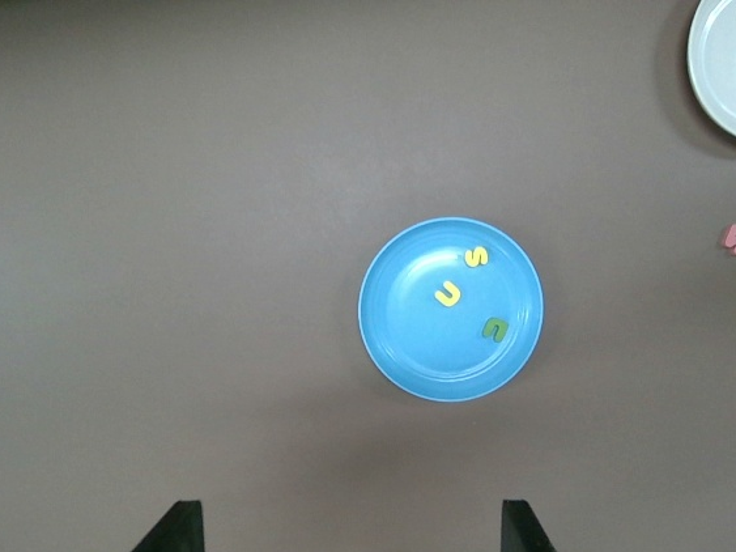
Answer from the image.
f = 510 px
**Operator question: how far should I jog the arm left/right and up/down to center on the blue plate at pixel column 409, row 340?**
3.6 centimeters right, 0.4 centimeters up.

**What is the projected distance from the fingertips to the blue plate at pixel column 409, row 340 along the approach direction?**
39.6 centimeters.

